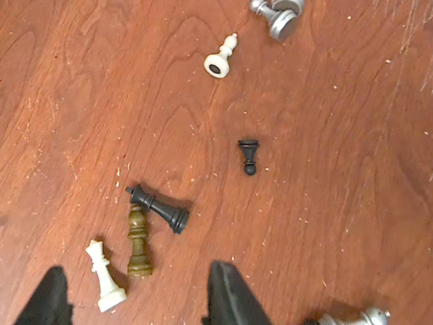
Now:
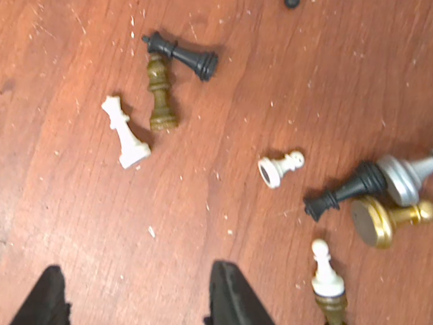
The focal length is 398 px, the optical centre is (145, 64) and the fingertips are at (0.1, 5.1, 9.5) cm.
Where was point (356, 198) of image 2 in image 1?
out of view
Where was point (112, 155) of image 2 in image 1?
[90, 297]
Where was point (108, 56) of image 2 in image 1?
[95, 202]
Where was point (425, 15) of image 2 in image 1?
[353, 191]
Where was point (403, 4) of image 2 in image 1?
[336, 180]
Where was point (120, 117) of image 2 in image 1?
[101, 261]
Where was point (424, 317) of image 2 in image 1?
out of view
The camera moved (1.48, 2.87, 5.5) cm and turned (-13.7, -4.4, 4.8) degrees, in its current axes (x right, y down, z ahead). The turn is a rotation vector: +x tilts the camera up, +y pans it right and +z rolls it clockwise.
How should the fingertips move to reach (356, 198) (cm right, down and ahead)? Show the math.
Same point in image 1: out of view, so can't triangulate
Estimated depth ≈ 21.3 cm
Right of the camera ≈ 11.4 cm
Down from the camera ≈ 6.7 cm
From the fingertips = (right, down, depth) - fingertips = (11.4, 6.7, 21.3) - (0.1, 5.1, 9.5) = (11.3, 1.6, 11.8) cm
Between the fingers? no
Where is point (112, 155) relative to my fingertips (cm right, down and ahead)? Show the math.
Same point in image 1: (90, 297)
Lens distortion: small, but non-square pixels can throw off triangulation
Estimated depth ≈ 24.9 cm
Right of the camera ≈ -2.1 cm
Down from the camera ≈ 5.3 cm
From the fingertips = (right, down, depth) - fingertips = (-2.1, 5.3, 24.9) - (0.1, 5.1, 9.5) = (-2.2, 0.2, 15.4) cm
Between the fingers? no
